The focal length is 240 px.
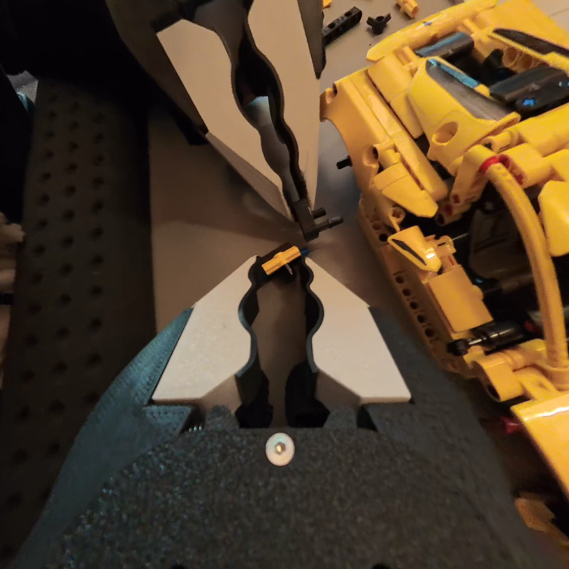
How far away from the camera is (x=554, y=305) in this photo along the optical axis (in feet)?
0.247

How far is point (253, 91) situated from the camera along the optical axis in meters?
0.146

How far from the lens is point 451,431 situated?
56 mm

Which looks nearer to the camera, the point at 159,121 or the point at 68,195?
the point at 68,195

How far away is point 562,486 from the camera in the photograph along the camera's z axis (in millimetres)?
72

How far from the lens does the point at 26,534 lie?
0.123 m

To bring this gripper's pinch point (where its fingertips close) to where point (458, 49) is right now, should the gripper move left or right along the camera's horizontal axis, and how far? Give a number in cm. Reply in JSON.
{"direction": "right", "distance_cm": 8.4}

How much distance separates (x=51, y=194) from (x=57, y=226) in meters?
0.030

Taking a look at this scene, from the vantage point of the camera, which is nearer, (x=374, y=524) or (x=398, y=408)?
(x=374, y=524)

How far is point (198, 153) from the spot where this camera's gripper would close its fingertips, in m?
0.122

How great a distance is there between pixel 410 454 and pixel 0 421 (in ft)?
0.721

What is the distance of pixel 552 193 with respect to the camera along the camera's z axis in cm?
7.5

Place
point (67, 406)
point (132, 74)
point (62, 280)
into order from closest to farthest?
point (67, 406), point (62, 280), point (132, 74)

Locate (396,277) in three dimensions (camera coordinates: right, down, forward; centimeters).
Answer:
(6.4, -0.4, 13.7)

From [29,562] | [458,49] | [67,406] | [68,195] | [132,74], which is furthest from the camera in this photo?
[132,74]

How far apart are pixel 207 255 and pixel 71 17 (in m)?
0.207

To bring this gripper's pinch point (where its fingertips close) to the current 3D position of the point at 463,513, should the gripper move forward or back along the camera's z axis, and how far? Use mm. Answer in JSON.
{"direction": "back", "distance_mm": 111}

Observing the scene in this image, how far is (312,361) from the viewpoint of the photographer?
7.3 centimetres

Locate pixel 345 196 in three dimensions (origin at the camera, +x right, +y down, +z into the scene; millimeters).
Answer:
(41, -60, 163)

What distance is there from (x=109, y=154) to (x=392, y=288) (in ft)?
0.744

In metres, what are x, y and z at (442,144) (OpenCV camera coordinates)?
(0.064, -0.057, 0.097)

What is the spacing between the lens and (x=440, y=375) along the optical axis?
0.225ft

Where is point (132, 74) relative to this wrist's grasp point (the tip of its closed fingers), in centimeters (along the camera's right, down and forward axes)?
(-13.3, -17.0, 5.8)

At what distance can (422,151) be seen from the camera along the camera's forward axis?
113mm

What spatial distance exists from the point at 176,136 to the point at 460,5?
7.83 inches

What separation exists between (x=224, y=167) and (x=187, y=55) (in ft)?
0.265

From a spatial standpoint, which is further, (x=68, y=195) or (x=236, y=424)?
(x=68, y=195)
